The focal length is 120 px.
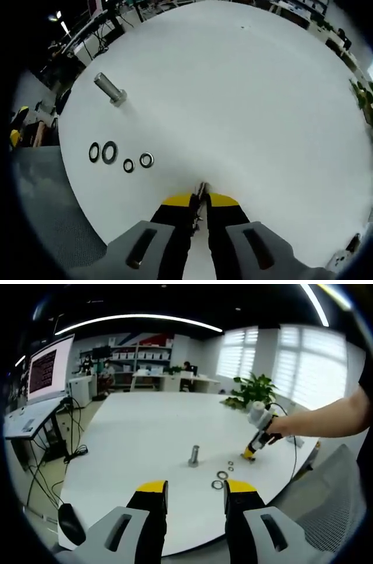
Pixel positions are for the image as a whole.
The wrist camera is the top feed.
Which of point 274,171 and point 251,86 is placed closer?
point 274,171

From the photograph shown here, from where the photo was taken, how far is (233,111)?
0.146 meters

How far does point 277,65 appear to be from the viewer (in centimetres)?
16.3

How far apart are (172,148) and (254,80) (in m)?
0.154

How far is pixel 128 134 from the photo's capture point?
0.156m

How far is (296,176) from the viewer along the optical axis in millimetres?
112

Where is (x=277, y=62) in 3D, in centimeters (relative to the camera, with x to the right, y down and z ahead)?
(16.1, -14.9, 16.6)

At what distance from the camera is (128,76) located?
0.648 feet

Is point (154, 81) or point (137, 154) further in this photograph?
point (154, 81)

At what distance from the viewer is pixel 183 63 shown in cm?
18.3

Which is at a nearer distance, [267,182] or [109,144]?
[267,182]

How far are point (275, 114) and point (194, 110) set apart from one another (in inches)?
4.34

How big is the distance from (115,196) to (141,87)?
172mm

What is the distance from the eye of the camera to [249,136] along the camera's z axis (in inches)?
5.31

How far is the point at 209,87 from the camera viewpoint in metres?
0.161

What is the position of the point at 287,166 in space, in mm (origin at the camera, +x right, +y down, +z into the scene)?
(115, 33, 118)

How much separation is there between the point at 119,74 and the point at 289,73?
1.137 ft
